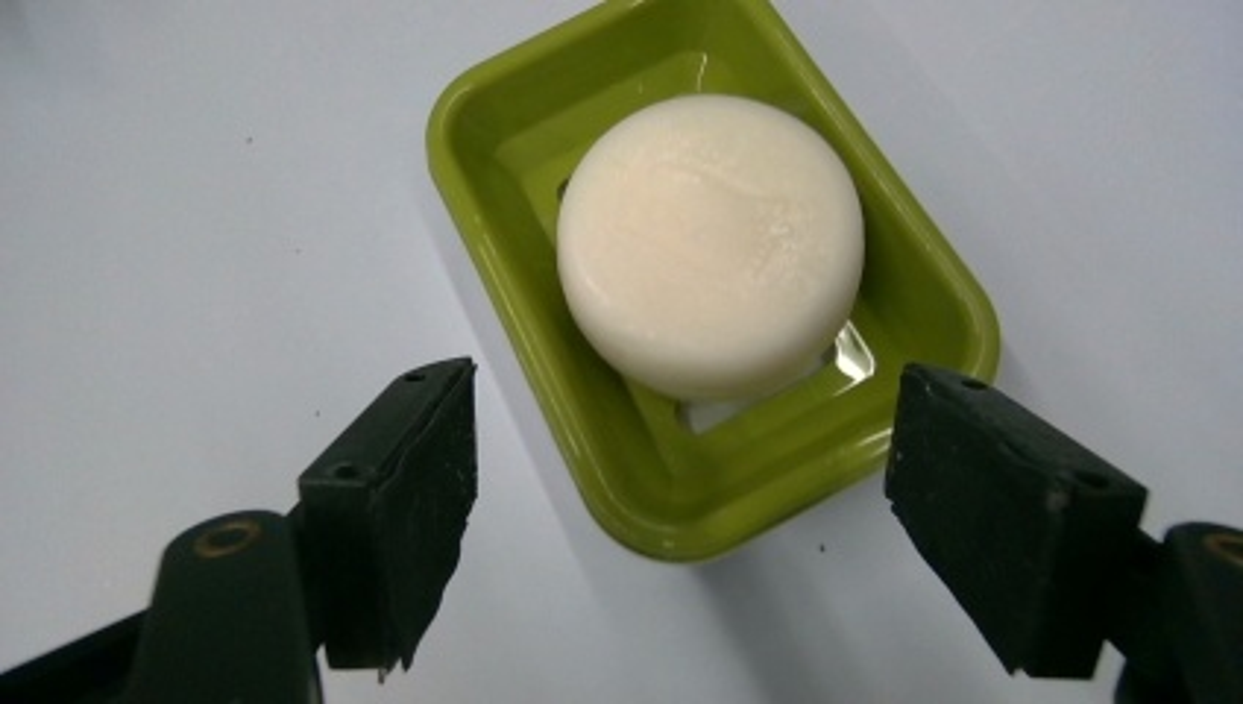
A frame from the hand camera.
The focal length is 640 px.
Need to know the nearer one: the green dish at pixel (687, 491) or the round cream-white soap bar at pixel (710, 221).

The round cream-white soap bar.

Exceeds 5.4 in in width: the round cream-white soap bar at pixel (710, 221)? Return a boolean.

False

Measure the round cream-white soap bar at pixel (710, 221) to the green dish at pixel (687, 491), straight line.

0.061 m.

